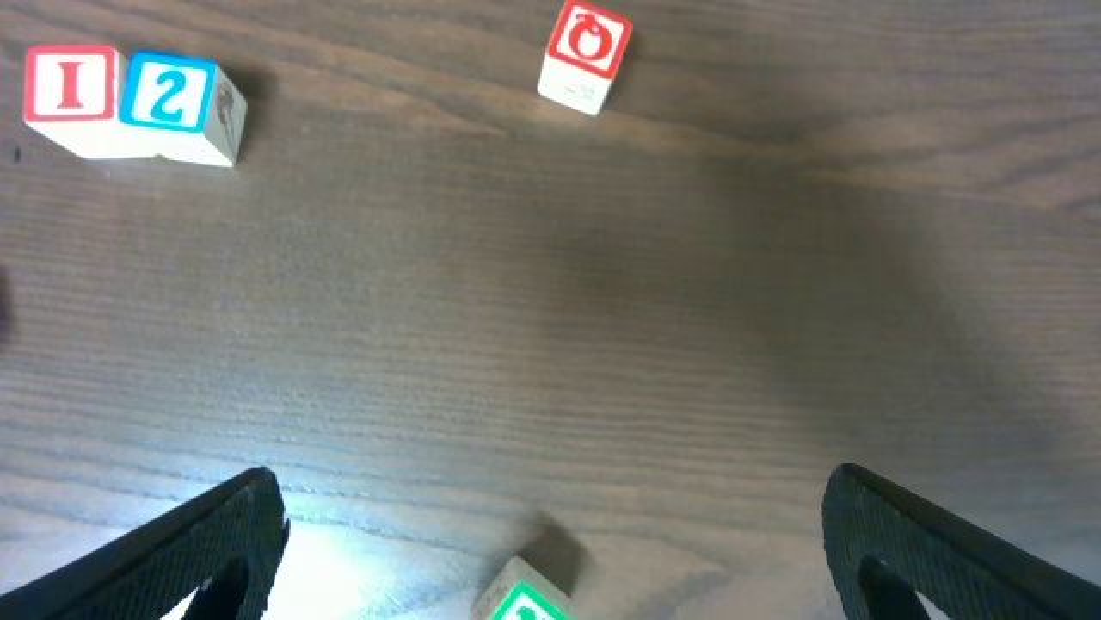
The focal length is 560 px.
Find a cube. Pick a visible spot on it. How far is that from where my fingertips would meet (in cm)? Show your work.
Where the fingertips would meet: pixel (544, 512), depth ≈ 9.5 cm
Cube: pixel (590, 37), depth ≈ 22.7 cm
Ahead = object depth − fingertip depth = 22.7 − 9.5 = 13.2 cm
Right of the fingertips ≈ 1.9 cm
Down from the fingertips ≈ -14.5 cm
Total distance = √(ahead² + right² + down²) = √(13.2² + 1.9² + (-14.5)²) = 19.7 cm
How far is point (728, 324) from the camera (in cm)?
24.8
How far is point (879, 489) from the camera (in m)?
0.081
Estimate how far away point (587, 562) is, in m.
0.226
